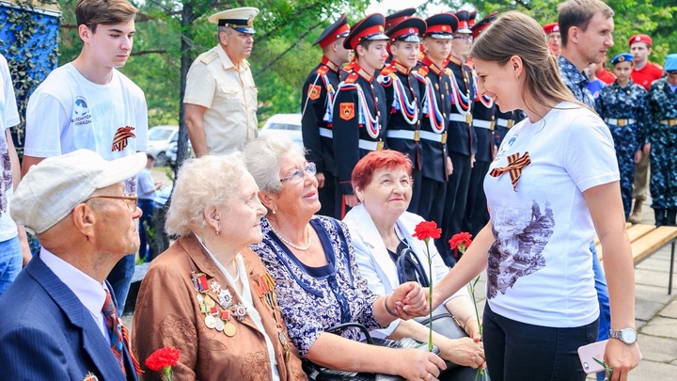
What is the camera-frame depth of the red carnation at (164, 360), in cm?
212.5
